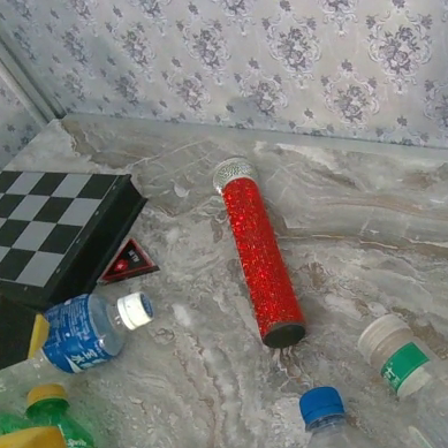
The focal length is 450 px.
Query: Does a band rising from the image's bottom edge touch the white cap located at (135,305) before it touches the blue cap located at (321,402)?
Result: no
Query: Sharing only one half of the picture, right or left, which half would mostly show the white cap located at (135,305)?
Result: left
Query: If a banner gradually covered the image from the top down, which of the white cap located at (135,305) or the blue cap located at (321,402) would be hidden first?
Result: the white cap
Query: If I push the blue cap located at (321,402) from its right side, will it move toward the centre or away from the centre of the photo?
Result: toward the centre
Query: If the picture were gradually cropped from its right side, which of the blue cap located at (321,402) or the white cap located at (135,305) would survive longer?
Result: the white cap
